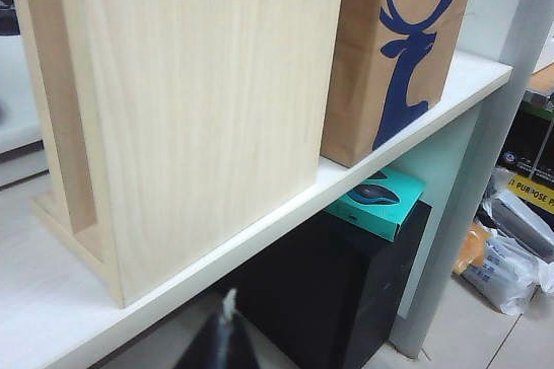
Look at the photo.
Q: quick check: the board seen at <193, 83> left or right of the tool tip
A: Left.
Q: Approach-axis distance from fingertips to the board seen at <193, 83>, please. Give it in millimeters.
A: 173 millimeters.
